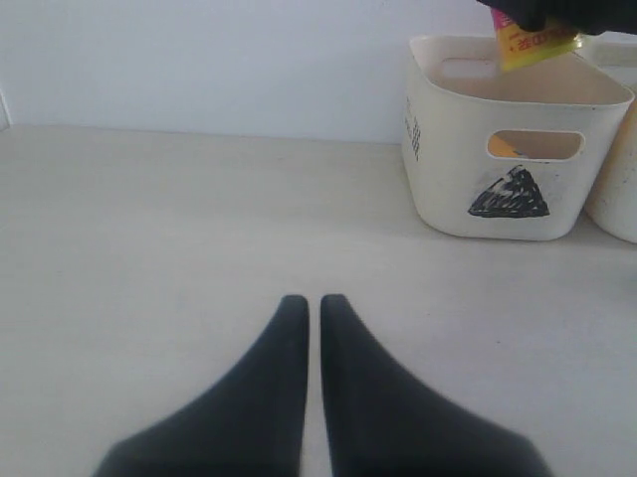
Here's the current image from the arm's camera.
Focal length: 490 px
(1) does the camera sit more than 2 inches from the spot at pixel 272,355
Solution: yes
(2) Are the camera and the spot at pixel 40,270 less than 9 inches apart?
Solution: no
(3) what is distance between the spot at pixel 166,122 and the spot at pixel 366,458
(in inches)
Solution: 27 inches
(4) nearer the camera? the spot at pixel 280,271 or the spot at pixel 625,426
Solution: the spot at pixel 625,426
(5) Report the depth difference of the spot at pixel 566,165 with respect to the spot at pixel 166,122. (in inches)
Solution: -10 inches
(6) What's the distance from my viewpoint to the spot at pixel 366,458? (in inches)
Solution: 2 inches
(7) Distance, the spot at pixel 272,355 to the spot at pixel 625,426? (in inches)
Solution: 12 inches
